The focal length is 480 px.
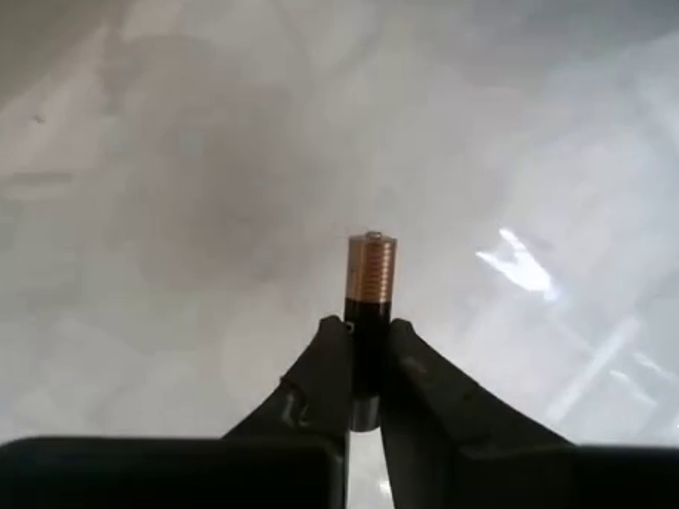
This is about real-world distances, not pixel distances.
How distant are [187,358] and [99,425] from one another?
0.033 metres

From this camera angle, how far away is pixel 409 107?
13.7cm

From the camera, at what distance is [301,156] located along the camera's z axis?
0.430 ft

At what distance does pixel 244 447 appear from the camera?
35 mm

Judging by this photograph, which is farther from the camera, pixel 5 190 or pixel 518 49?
pixel 518 49

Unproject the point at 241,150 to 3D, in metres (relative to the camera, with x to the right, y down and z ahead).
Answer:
(-0.026, -0.028, 0.125)

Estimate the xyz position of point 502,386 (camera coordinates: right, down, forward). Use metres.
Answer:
(0.061, 0.050, 0.184)

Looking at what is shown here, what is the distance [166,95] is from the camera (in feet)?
0.378

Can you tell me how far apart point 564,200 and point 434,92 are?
6.2cm

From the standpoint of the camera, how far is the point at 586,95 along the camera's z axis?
0.509ft

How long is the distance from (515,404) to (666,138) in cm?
10.8

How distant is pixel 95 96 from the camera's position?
11.0cm

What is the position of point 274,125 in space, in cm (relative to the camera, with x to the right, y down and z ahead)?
(-1.7, -3.4, 12.6)

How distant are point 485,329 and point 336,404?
118 millimetres

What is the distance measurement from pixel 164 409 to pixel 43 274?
53 millimetres

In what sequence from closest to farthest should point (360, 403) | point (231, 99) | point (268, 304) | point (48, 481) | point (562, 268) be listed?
point (48, 481) < point (360, 403) < point (231, 99) < point (268, 304) < point (562, 268)

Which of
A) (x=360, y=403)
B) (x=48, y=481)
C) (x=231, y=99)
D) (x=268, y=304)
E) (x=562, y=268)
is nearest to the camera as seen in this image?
(x=48, y=481)

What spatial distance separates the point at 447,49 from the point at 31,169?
0.371ft

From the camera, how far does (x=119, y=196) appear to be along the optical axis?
118 mm

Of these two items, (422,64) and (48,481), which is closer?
(48,481)

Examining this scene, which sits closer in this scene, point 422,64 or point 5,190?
point 5,190

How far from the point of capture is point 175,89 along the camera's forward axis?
0.115m

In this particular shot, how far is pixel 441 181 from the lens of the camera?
0.486 ft
